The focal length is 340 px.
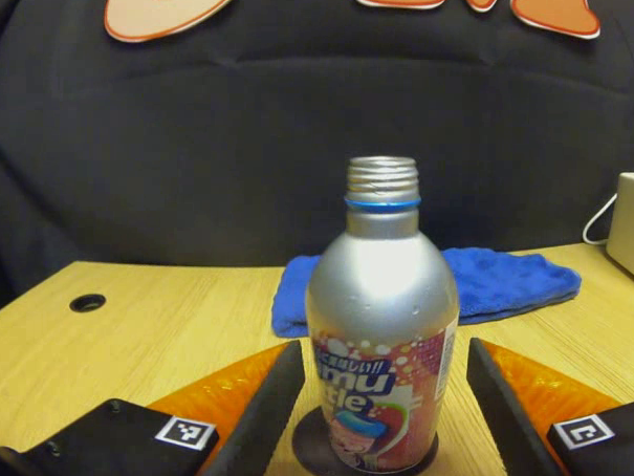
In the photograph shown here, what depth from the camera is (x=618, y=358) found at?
0.176 meters

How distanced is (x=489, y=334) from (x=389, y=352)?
0.719 feet

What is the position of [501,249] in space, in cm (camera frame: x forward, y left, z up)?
(43.8, -26.8, -2.3)

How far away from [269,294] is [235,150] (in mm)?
198

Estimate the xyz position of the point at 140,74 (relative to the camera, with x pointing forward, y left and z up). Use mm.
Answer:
(349, 244, 229)

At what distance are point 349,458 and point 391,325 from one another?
0.107 metres

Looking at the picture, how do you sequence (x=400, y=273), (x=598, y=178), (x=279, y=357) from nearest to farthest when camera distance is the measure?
1. (x=400, y=273)
2. (x=279, y=357)
3. (x=598, y=178)

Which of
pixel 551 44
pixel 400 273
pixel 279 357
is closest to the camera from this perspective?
pixel 400 273

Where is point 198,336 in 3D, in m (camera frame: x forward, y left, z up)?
(0.306, 0.120, -0.110)

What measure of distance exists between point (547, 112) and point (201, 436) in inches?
18.67

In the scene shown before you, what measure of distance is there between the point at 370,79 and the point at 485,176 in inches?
7.88

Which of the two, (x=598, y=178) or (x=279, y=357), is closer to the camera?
(x=279, y=357)

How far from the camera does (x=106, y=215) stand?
44.6cm

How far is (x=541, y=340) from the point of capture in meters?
0.235

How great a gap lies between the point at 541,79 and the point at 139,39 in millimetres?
530

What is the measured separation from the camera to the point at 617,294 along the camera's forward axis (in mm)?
270

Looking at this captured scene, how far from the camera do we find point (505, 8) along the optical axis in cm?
26.3

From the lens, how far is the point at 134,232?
456 mm

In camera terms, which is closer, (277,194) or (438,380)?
(438,380)

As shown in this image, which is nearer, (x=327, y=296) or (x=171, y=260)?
(x=327, y=296)

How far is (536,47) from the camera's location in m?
0.280

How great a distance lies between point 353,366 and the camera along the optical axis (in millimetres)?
105

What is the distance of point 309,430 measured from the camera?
6.67 inches
